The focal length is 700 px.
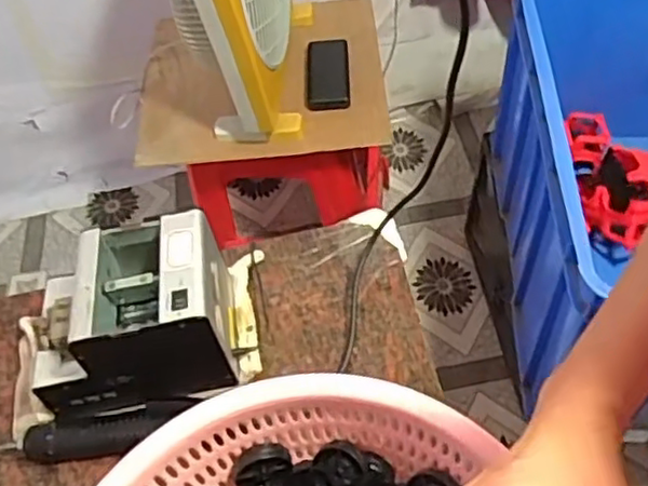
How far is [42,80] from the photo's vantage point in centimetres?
155.9

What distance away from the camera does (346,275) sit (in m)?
0.817

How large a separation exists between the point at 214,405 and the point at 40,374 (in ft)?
0.733

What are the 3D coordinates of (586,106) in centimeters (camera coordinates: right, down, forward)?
(48.1, -25.2, 123.0)

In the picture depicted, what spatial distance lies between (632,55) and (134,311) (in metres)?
0.930

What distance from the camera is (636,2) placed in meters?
1.077

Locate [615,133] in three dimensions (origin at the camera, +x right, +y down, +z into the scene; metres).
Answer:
(0.548, -0.209, 1.272)

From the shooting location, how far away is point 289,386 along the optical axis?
1.871ft

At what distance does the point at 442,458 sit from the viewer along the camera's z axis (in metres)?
0.569

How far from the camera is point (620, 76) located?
118.7 cm

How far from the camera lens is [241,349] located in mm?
741

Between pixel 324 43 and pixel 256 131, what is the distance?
0.836 feet

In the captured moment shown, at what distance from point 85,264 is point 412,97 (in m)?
1.267

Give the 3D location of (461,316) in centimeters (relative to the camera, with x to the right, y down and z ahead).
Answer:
(29.6, 15.0, 151.8)

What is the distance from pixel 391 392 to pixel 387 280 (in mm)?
265

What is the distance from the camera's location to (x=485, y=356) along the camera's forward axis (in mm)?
1464

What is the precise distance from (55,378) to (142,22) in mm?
1124

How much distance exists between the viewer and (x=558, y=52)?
1.148 metres
